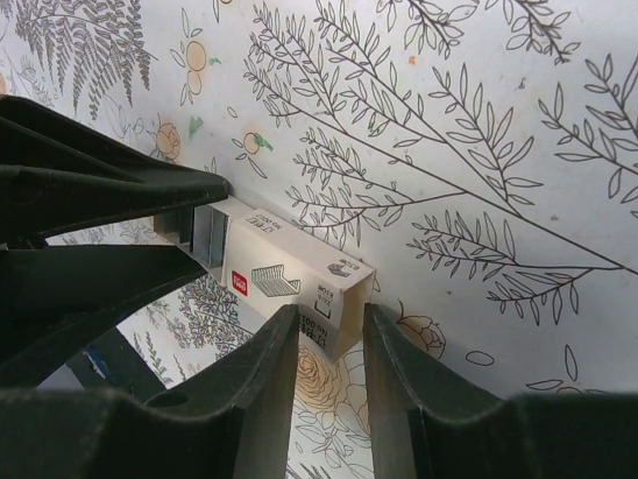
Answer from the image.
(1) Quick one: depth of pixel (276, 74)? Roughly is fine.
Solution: about 15 cm
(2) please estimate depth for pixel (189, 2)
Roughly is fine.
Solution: about 18 cm
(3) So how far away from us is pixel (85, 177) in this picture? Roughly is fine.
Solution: about 13 cm
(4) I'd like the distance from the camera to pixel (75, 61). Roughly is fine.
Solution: about 25 cm
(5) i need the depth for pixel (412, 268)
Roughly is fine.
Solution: about 14 cm
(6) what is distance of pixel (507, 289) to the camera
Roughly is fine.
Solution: about 12 cm
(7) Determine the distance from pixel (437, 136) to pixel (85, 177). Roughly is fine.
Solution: about 10 cm
